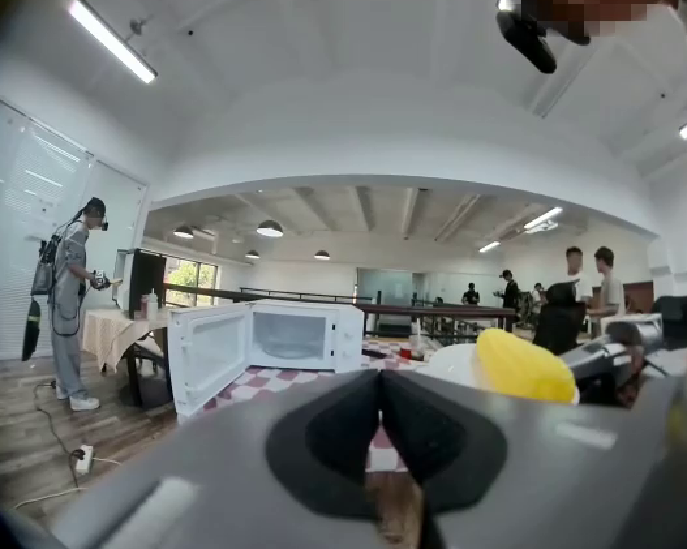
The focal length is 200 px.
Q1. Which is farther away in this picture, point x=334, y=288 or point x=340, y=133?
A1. point x=334, y=288

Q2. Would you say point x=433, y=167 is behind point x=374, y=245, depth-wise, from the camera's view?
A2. no

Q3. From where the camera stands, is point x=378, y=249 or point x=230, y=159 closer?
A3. point x=230, y=159

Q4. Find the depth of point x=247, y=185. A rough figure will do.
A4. approx. 2.0 m

